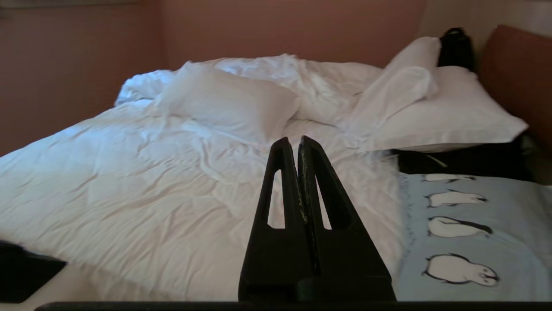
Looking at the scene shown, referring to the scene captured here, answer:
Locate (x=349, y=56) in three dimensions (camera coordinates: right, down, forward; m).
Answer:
(0.650, -0.893, 2.473)

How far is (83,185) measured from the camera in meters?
0.962

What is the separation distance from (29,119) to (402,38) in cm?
285.6

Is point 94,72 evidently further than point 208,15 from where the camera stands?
No

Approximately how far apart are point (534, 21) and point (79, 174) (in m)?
2.017

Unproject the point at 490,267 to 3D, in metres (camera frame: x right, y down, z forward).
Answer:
(0.390, 0.202, 0.497)

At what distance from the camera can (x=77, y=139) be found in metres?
1.263

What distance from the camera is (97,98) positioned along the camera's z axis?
2.332 m

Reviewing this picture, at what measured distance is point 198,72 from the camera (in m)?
1.459

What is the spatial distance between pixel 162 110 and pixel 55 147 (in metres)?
0.500

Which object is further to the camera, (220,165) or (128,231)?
(220,165)

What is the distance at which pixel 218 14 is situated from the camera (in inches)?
103.47

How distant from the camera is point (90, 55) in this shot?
221.8cm

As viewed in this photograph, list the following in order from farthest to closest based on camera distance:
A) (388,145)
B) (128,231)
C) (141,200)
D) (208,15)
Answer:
(208,15)
(388,145)
(141,200)
(128,231)

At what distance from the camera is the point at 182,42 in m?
2.902

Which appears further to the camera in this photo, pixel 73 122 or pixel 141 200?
pixel 73 122

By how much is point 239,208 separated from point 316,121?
70.2 centimetres

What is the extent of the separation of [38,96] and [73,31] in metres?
0.563

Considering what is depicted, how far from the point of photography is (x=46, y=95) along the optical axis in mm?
1963

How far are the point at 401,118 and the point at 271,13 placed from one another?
1.928 meters

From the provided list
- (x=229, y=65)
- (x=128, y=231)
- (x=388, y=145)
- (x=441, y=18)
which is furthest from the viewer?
(x=441, y=18)

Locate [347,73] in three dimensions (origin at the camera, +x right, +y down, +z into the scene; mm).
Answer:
(460, -534, 1781)

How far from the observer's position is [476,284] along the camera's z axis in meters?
0.481
